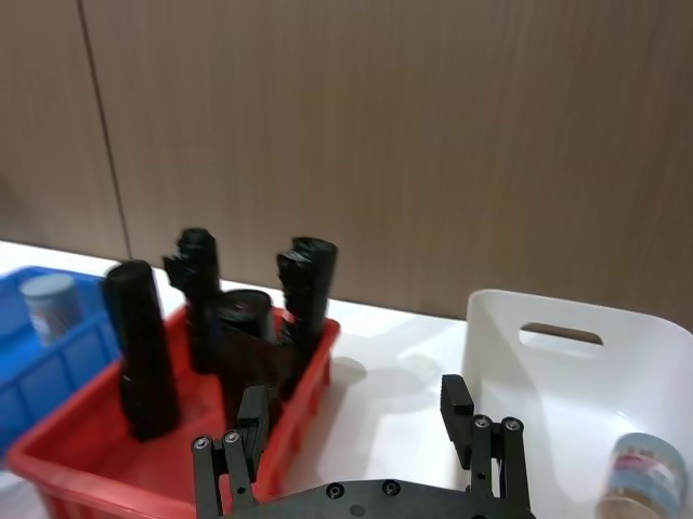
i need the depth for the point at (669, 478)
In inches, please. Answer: That's 12.7 in.
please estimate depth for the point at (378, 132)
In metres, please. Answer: The depth is 0.527 m.
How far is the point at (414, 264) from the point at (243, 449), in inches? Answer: It's about 18.6 in.
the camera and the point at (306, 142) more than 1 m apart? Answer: no
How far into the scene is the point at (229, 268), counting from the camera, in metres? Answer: Approximately 0.672 m.
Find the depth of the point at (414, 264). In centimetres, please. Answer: Roughly 58.5 cm from the viewpoint.
